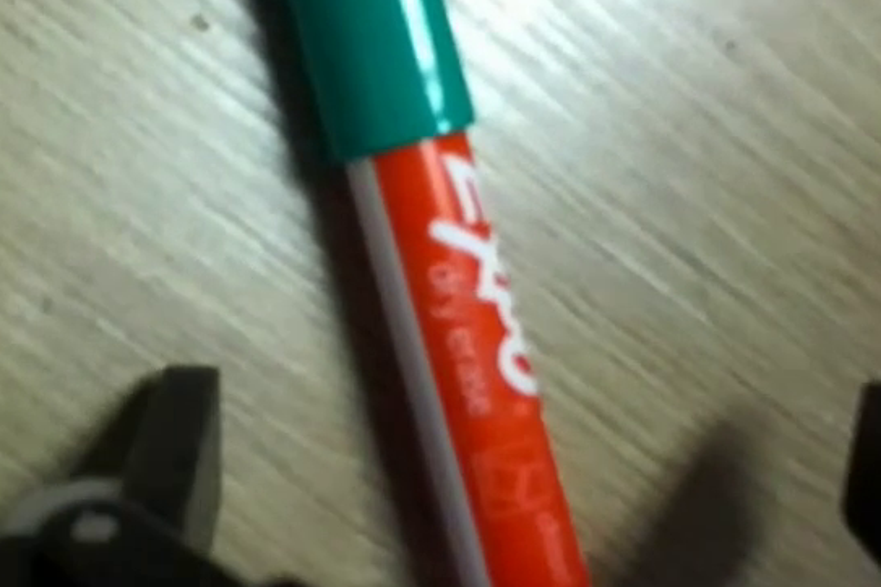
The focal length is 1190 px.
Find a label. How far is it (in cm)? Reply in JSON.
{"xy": [453, 269], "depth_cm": 15.5}
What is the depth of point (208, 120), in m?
0.163
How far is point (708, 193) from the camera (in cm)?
17.9
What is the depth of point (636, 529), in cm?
17.7
